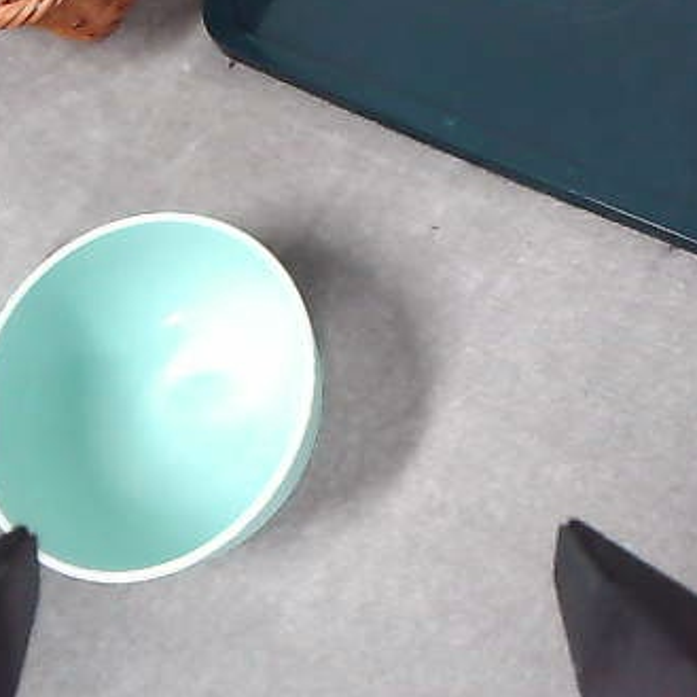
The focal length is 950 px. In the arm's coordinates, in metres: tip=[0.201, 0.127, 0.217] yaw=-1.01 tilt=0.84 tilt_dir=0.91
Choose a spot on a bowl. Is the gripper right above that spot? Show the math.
Bowl: pixel (147, 395)
Where the gripper would land: (522, 663)
Error right in the picture ≈ -0.121 m
Error up in the picture ≈ 0.090 m
Picture right, in the arm's axes = (cos(yaw), sin(yaw)) = (cos(-1.01), sin(-1.01)) = (0.532, -0.847)
Picture up, in the arm's axes = (-sin(yaw), cos(yaw)) = (0.847, 0.532)
Move = error right · picture right + error up · picture up = -0.121 · (0.532, -0.847) + 0.090 · (0.847, 0.532) = (0.012, 0.150) m
New position = tip + move = (0.201, 0.127) + (0.012, 0.150) = (0.213, 0.277) m
Length of the move = √(0.012² + 0.150²) = 0.150 m
Lined up (within 0.02 m)? 0.150 ≥ 0.02, so no
